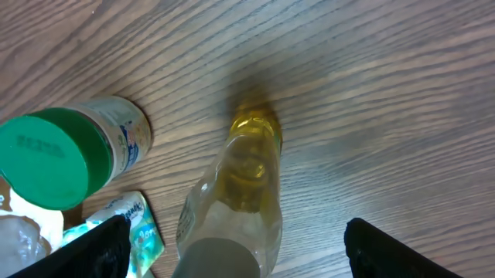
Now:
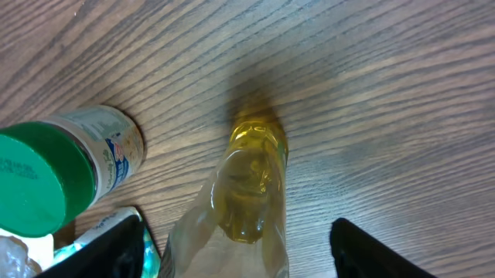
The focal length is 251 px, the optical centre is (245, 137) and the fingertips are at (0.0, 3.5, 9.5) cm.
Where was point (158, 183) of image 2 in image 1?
[163, 169]
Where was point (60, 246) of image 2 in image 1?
[68, 228]
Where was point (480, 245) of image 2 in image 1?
[449, 228]
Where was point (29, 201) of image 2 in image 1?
[55, 178]
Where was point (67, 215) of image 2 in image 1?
[88, 190]
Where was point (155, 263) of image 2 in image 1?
[158, 243]
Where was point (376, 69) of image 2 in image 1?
[361, 71]
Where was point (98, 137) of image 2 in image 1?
[114, 124]
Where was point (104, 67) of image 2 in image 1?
[118, 61]
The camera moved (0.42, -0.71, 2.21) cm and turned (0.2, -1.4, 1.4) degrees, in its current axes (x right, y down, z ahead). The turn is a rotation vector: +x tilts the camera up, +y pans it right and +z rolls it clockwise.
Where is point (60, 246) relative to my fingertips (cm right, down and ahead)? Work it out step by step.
Same point in image 1: (68, 228)
Lens distortion: small
Without the rotation = (68, 228) rotated by (-0.2, 1.4, -1.4) degrees = (79, 232)
Parallax in x = 79 - 60 = 19 px
Pixels from centre = 79 - 245 = -166 px
Depth = (focal length * move right - pixels from centre * move ahead) / parallax = (251 * 0.42 - (-166) * 2.21) / 19 = (105.42 - (-366.86)) / 19 = 472.28 / 19 = 24.9 cm
Right of the camera ≈ -18.6 cm
Down from the camera ≈ 11.0 cm
Offset = (right, down, depth) - fingertips = (-18.6, 11.0, 24.9) - (0.0, 3.5, 9.5) = (-18.6, 7.5, 15.4) cm
Between the fingers? no
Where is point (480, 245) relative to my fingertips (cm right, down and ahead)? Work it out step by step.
Same point in image 1: (449, 228)
Lens distortion: small
Without the rotation = (449, 228) rotated by (-0.2, 1.4, -1.4) degrees = (462, 226)
Parallax in y = 226 - 245 = -19 px
Pixels from centre = 226 - 137 = 89 px
Depth = (focal length * move down - pixels from centre * move ahead) / parallax = (251 * (-0.71) - 89 * 2.21) / (-19) = (-178.21 - 196.69) / (-19) = -374.9 / (-19) = 19.7 cm
Right of the camera ≈ 18.7 cm
Down from the camera ≈ 8.6 cm
Offset = (right, down, depth) - fingertips = (18.7, 8.6, 19.7) - (0.0, 3.5, 9.5) = (18.7, 5.1, 10.2) cm
Between the fingers? no
